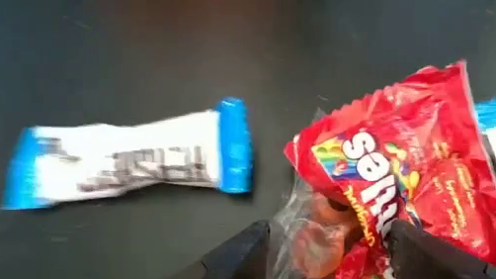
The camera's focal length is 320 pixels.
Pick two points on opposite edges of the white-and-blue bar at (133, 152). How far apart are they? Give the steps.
Physical size ≈ 10.0 cm
Edge pixels: (9, 162), (251, 144)
Apparent size = √((251 − 9)² + (162 − 144)²) = 243 px
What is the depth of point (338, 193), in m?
0.098
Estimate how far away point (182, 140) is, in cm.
11.8
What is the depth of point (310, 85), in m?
0.137
